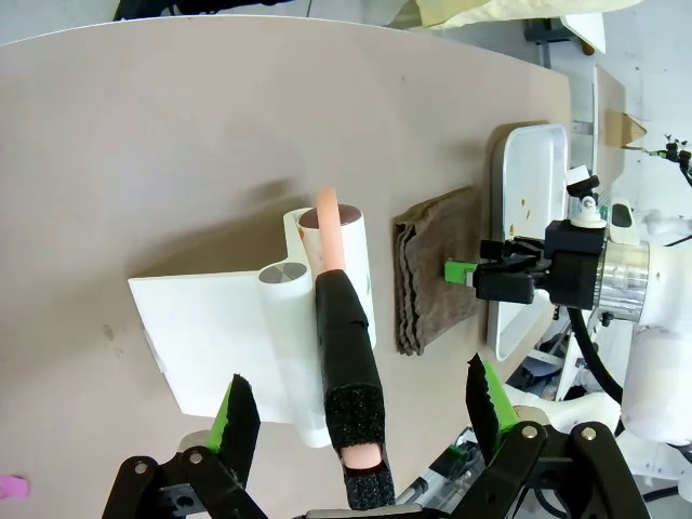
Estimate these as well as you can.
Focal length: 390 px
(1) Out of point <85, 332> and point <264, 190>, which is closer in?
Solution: Point <85, 332>.
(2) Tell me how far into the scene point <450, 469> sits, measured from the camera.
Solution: ~0.832 m.
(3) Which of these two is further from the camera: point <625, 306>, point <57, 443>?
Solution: Point <625, 306>.
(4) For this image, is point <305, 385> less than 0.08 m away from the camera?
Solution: No.
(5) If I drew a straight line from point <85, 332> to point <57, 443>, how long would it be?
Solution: ~0.079 m.
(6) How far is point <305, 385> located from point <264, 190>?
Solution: ~0.132 m.
